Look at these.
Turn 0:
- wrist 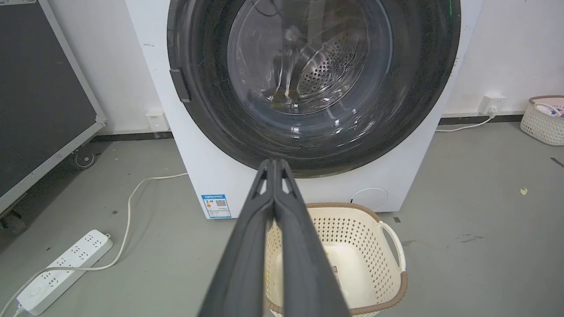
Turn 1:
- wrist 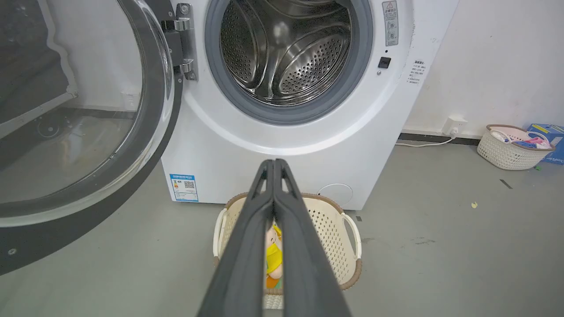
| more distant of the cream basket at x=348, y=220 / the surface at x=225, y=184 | the surface at x=225, y=184 |
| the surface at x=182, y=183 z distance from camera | 61.5 cm |
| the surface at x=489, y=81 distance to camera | 99.3 cm |
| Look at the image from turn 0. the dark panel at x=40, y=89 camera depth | 74.6 cm |
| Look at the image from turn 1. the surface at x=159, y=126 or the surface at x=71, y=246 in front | the surface at x=159, y=126 |
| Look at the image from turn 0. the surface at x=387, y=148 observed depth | 45.3 cm |
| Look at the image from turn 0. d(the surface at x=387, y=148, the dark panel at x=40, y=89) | 117.2 cm |
